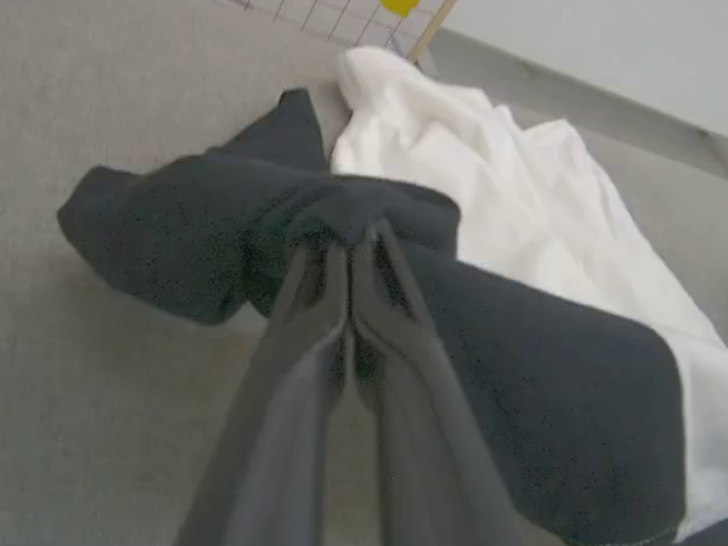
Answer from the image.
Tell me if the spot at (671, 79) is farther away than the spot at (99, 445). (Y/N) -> Y
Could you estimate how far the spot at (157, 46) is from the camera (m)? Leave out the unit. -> 0.323
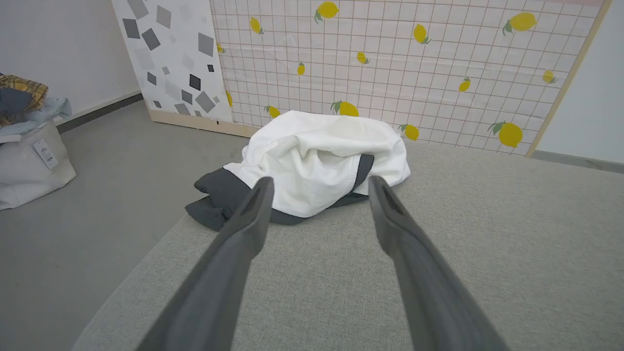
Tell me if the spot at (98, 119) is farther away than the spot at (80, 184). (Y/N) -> Y
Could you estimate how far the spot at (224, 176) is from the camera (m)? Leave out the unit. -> 0.317
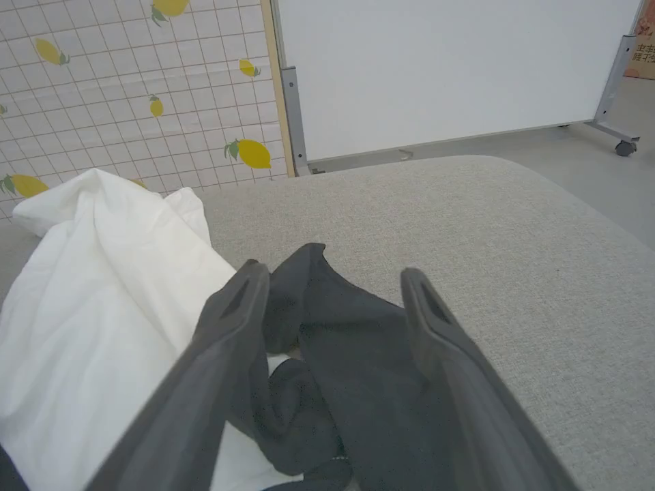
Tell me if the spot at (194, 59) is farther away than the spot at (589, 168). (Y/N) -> N
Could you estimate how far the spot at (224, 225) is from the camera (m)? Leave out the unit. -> 0.357
